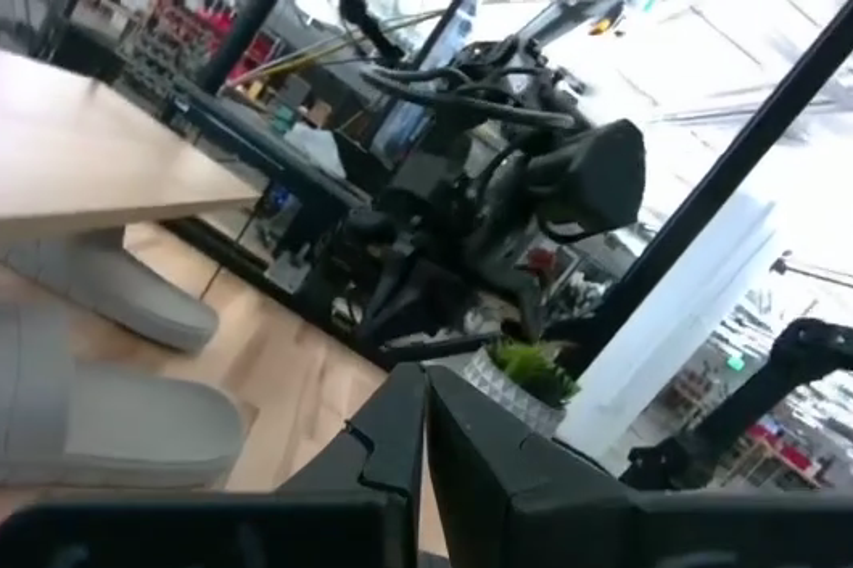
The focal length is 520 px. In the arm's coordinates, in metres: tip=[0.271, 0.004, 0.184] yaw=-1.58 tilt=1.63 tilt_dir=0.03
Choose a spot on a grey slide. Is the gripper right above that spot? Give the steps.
Grey slide: pixel (79, 266)
Spot straight below the gripper: below the image
Error right in the image: about -0.163 m
Error up in the image: about 0.256 m
Image right, in the arm's axes = (cos(yaw), sin(yaw)) = (cos(-1.58), sin(-1.58)) = (-0.009, -1.000)
Image up, in the arm's axes = (-sin(yaw), cos(yaw)) = (1.000, -0.009)
Move = error right * image right + error up * image up = -0.163 * (-0.009, -1.000) + 0.256 * (1.000, -0.009) = (0.257, 0.161) m
Target = tip + move = (0.271, 0.004) + (0.257, 0.161) = (0.528, 0.165) m
Length of the move = sqrt(0.257^2 + 0.161^2) = 0.303 m
Lined up (within 0.02 m)? 0.303 >= 0.02, so no
